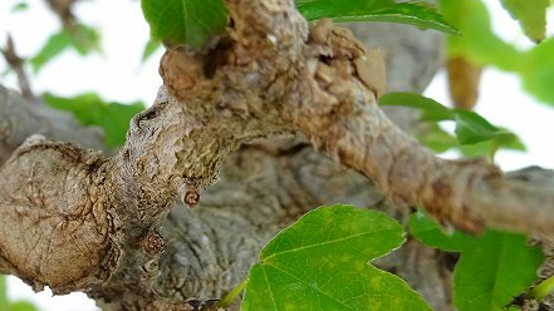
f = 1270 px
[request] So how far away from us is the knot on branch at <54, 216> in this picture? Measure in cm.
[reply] 14.1 centimeters.
